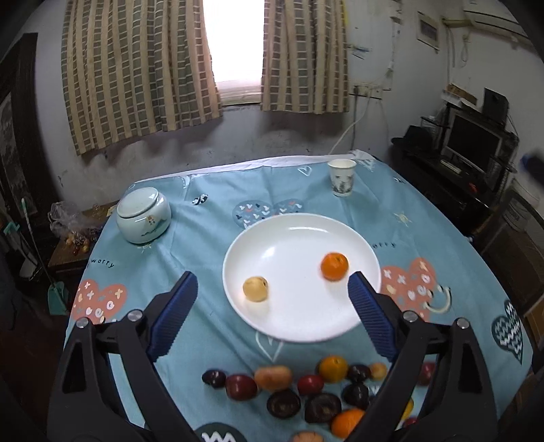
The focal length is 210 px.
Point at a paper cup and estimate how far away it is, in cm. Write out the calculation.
Pixel: (341, 177)
Edges: (341, 158), (341, 197)
Size in the image = 197 − 158 = 39 px
Actual size ≈ 9.7 cm
Distance = focal length × actual size / size in the image = 210 × 9.7 / 39 = 52.2 cm
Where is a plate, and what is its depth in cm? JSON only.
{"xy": [299, 322], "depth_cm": 26.6}
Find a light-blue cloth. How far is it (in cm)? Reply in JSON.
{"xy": [210, 333], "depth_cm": 25.7}
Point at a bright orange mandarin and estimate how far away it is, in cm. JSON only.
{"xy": [335, 266], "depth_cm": 30.4}
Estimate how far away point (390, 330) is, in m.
0.063
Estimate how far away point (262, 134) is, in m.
1.058
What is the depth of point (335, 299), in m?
0.293
